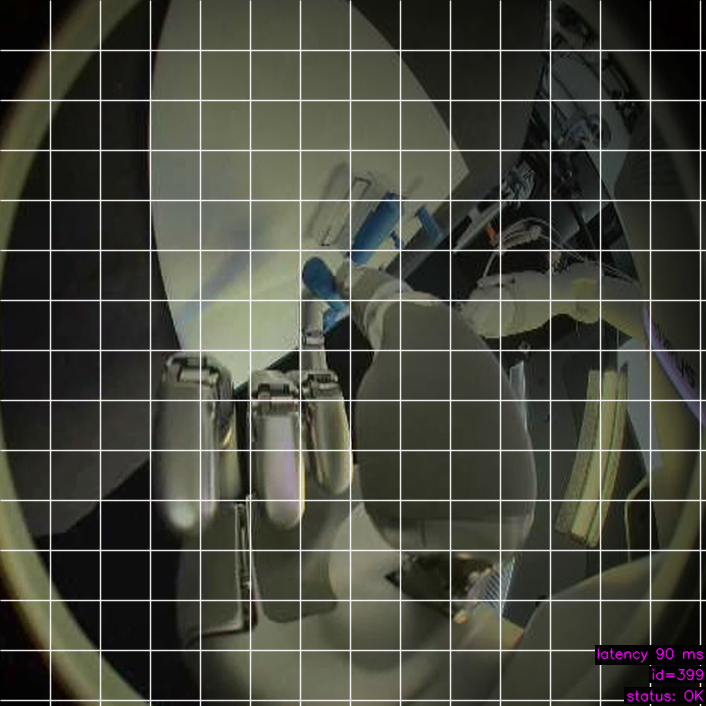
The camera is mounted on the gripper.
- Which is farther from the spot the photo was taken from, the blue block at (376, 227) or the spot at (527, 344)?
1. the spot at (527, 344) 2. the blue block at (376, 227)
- 1
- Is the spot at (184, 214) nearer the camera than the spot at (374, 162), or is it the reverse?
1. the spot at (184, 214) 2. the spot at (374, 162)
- 1
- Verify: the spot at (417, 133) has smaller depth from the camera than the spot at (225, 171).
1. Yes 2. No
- 2
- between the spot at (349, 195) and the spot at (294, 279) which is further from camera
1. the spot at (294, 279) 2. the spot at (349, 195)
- 1
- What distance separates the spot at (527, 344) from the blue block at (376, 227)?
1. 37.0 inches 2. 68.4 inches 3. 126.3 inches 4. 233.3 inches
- 3
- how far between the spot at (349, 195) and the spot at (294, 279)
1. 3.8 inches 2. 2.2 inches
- 1
